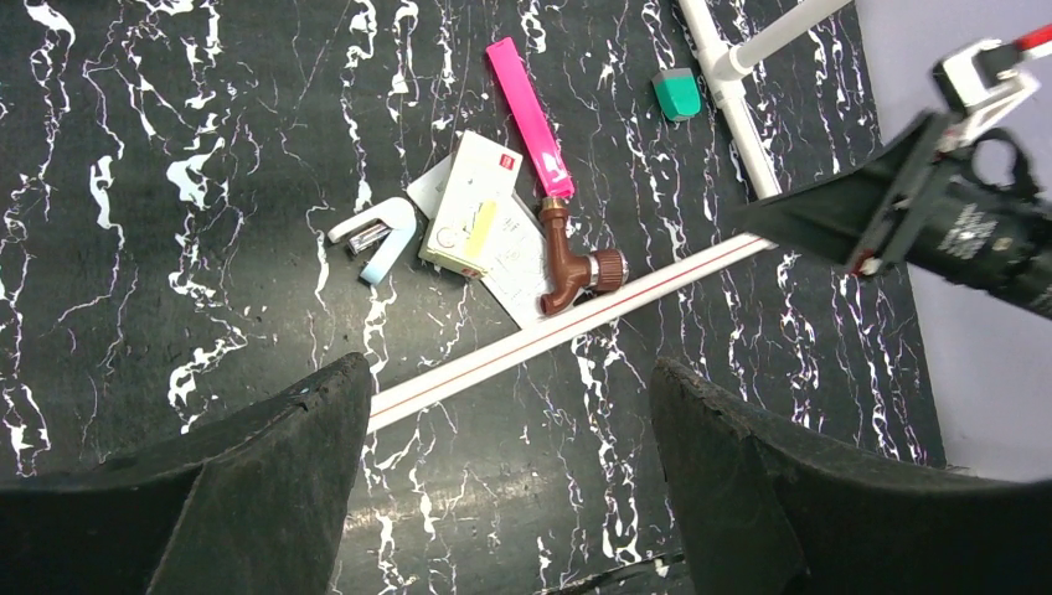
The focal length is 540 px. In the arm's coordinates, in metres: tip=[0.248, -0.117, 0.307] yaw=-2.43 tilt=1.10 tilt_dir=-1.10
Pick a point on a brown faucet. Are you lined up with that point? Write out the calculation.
Brown faucet: at (597, 272)
Spot straight below the gripper: (355, 384)
Gap right in the image ≈ 0.198 m
Gap up in the image ≈ 0.100 m
Image right, in the arm's axes = (cos(yaw), sin(yaw)) = (cos(-2.43), sin(-2.43)) = (-0.757, -0.653)
Image up, in the arm's axes = (-sin(yaw), cos(yaw)) = (0.653, -0.757)
Move = gap right * image right + gap up * image up = 0.198 * (-0.757, -0.653) + 0.100 * (0.653, -0.757) = (-0.085, -0.205) m
Goal = tip + move = (0.248, -0.117) + (-0.085, -0.205) = (0.163, -0.322) m
Distance to move = sqrt((-0.085)^2 + (-0.205)^2) = 0.222 m
Lined up (within 0.02 m)? 0.222 >= 0.02, so no
